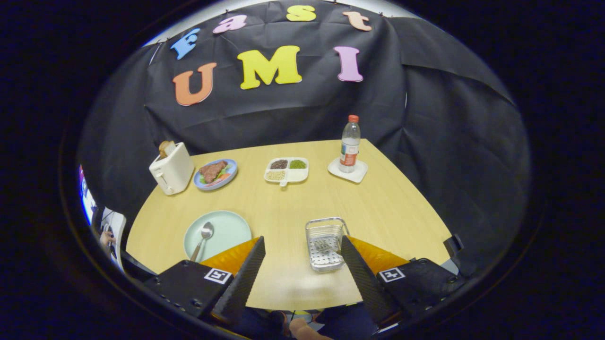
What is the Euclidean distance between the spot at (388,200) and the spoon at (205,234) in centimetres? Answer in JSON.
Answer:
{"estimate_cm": 54.7}
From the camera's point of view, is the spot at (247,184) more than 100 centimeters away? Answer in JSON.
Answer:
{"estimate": false}
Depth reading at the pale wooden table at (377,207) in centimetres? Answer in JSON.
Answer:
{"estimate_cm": 39.7}
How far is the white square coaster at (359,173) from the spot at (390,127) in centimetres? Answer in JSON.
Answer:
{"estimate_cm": 60.8}
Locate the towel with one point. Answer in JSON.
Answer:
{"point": null}
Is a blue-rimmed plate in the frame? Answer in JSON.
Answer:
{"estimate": true}
